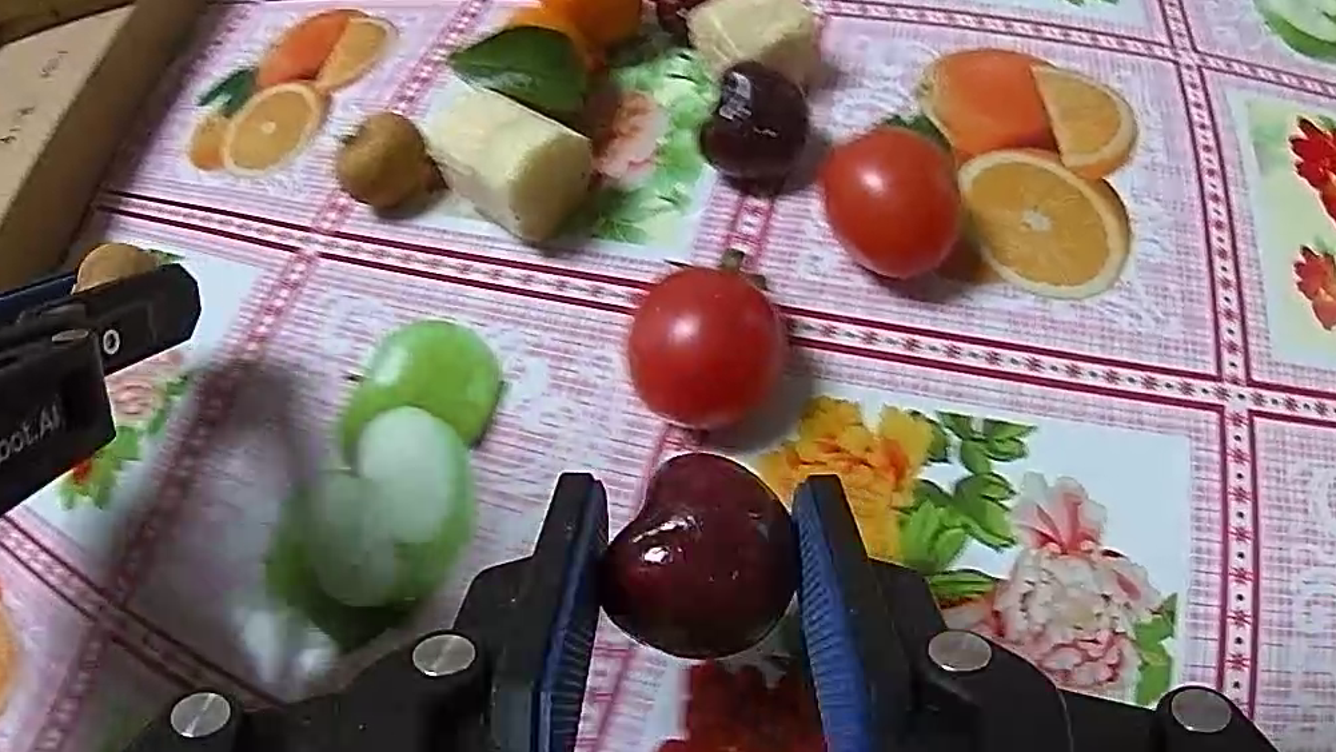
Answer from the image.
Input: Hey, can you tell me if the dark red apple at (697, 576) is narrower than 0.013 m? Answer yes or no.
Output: No
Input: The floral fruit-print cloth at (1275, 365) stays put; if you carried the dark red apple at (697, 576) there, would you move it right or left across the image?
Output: Right
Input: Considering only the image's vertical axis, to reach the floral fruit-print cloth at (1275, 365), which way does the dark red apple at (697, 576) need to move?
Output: Up
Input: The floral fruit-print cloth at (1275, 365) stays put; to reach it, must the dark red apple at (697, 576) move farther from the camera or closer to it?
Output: Farther
